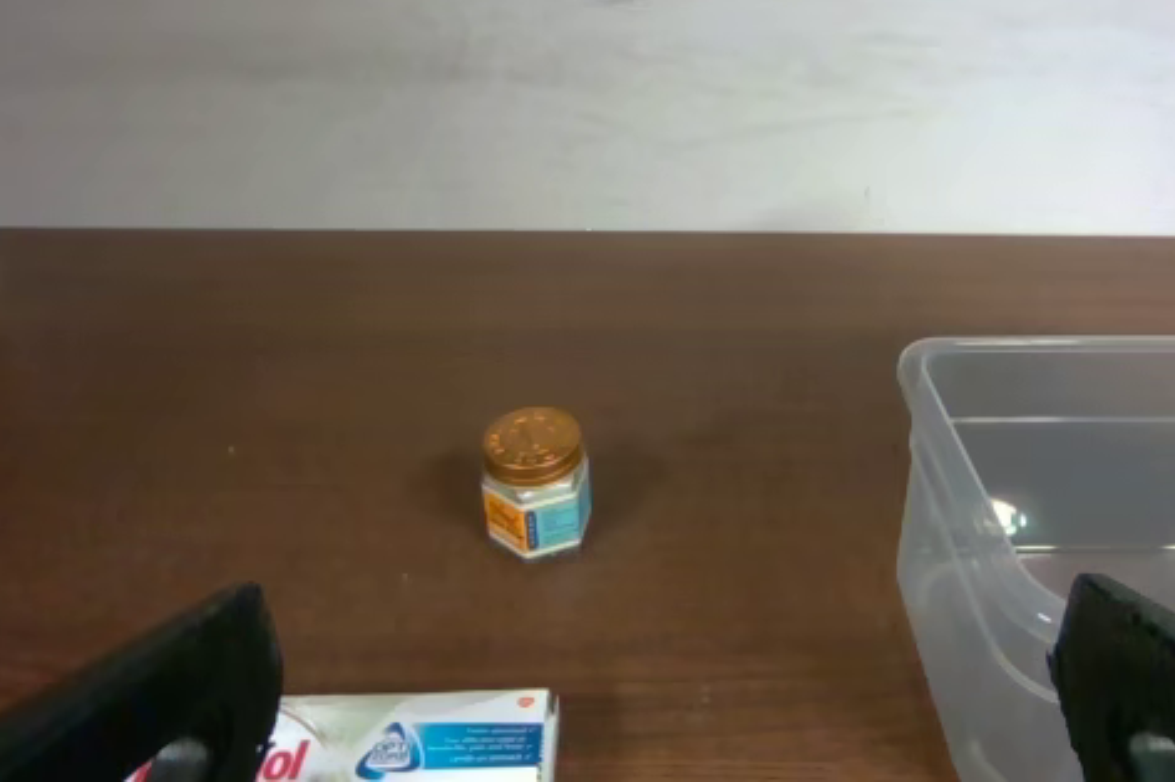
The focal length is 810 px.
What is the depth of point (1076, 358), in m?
0.29
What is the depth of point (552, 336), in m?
0.50
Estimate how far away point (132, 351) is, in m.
0.47
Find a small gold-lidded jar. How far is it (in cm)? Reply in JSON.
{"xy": [537, 467], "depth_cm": 31.8}
